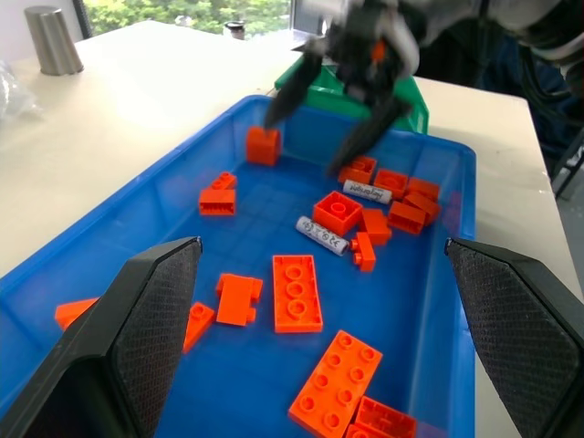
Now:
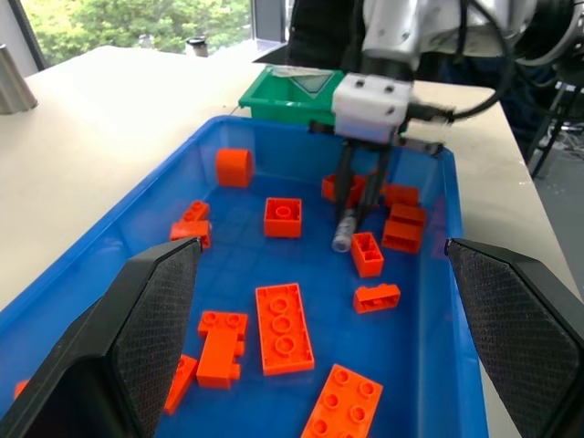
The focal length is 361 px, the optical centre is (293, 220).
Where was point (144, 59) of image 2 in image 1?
[184, 37]
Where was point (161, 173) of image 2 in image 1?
[197, 140]
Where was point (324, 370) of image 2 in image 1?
[330, 334]
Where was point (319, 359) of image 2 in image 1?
[327, 325]
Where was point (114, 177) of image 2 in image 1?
[149, 143]
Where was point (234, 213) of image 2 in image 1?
[259, 188]
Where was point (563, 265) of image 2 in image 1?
[571, 271]
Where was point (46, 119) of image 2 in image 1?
[90, 83]
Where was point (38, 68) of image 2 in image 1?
[83, 36]
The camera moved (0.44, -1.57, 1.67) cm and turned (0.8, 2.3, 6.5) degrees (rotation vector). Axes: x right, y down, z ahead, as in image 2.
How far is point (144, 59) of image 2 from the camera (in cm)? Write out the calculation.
Same point in image 1: (184, 37)
Lens distortion: small
With the camera's turn undone = (184, 37) rotated by (-0.8, -2.3, -6.5) degrees = (149, 55)
Shift in x = 149 − 144 = 5 px, too small to triangulate
Depth by eye ≈ 76.4 cm
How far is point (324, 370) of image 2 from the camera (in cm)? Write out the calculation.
Same point in image 1: (330, 334)
Lens distortion: small
With the camera's turn undone = (330, 334) rotated by (-0.8, -2.3, -6.5) degrees = (329, 335)
Shift in y = 335 − 370 = -35 px
Pixels from centre = 335 − 220 = 115 px
Depth = (focal length × move down − pixels from centre × move ahead) ÷ shift = (361 × (-1.57) − 115 × 1.67) ÷ (-35) = (-566.77 − 192.05) ÷ (-35) = -758.82 ÷ (-35) = 21.7 cm
